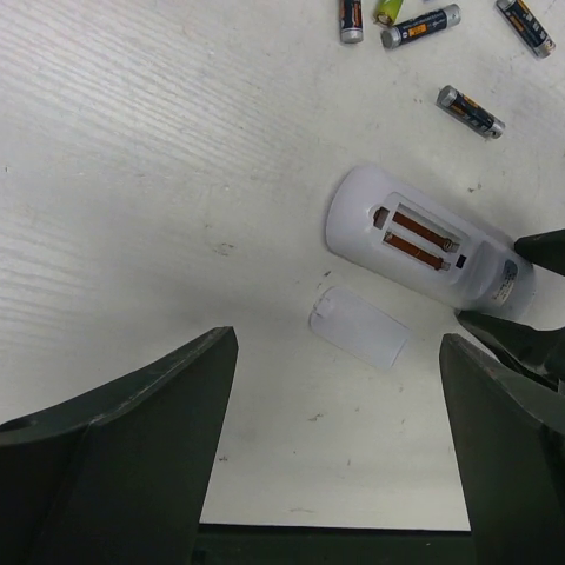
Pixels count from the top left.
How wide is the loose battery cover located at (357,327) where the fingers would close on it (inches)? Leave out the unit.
1.1
